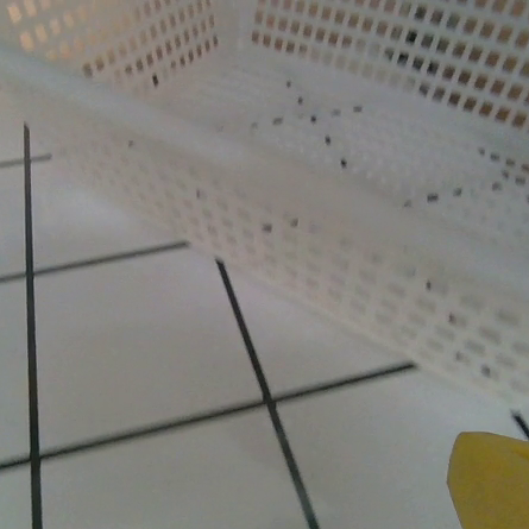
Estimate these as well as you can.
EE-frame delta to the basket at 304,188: right: 25 millimetres, then up: 38 millimetres, then forward: 66 millimetres
